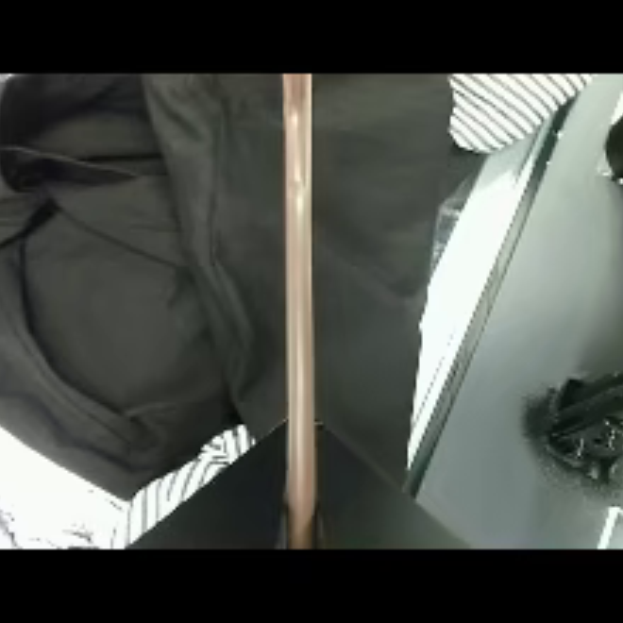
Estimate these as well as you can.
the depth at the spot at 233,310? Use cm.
44.0 cm from the camera.
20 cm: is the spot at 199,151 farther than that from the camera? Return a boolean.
true
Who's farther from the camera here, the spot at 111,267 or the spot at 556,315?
It would be the spot at 556,315.
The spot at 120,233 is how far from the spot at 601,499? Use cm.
Straight line: 37.5 cm.
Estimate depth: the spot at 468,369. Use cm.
The camera is 49.4 cm from the spot at 468,369.
